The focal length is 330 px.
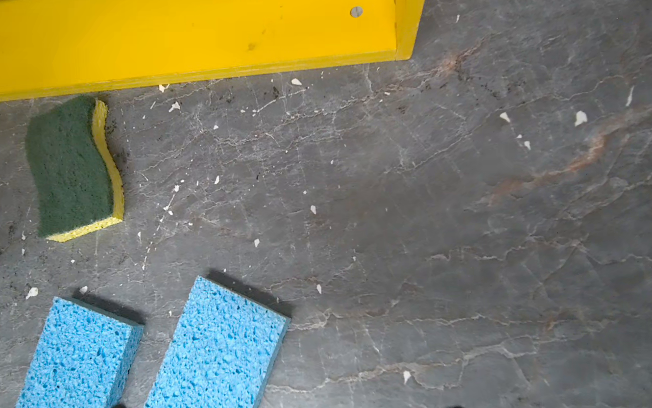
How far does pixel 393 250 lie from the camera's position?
24.4cm

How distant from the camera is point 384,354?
226 mm

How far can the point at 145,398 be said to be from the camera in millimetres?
229

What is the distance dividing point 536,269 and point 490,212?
0.148 ft

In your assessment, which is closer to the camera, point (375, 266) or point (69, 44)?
point (375, 266)

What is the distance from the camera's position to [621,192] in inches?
9.48

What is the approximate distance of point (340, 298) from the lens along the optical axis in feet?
0.780

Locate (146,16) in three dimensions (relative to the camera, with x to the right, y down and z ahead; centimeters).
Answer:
(-16.7, -16.1, 30.3)

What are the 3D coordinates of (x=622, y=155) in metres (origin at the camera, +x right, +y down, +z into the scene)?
(0.198, -0.029, 0.247)

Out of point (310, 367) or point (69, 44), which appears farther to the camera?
point (69, 44)

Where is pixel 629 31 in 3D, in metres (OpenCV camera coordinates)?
(0.213, -0.112, 0.268)

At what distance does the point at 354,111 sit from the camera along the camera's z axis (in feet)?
0.897

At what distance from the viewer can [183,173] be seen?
0.274 metres

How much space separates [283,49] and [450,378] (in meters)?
0.263

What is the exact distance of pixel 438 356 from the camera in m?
0.223

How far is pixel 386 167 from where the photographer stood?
26.0 centimetres

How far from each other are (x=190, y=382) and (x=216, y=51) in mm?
250

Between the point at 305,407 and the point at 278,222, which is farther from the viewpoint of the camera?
the point at 278,222

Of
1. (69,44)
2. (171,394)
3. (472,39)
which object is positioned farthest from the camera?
(69,44)

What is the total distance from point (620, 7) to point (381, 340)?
0.283m

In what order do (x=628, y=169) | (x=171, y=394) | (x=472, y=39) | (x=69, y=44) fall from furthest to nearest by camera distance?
(x=69, y=44) > (x=472, y=39) > (x=628, y=169) > (x=171, y=394)

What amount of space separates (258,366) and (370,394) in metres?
0.078

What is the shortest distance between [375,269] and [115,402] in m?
0.220
